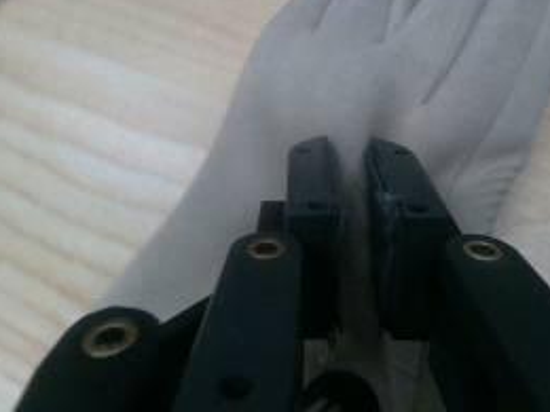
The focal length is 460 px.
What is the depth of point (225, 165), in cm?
10.9
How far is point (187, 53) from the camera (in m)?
0.15
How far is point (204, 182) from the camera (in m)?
0.11
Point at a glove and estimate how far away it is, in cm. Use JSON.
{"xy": [409, 53], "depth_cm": 13.1}
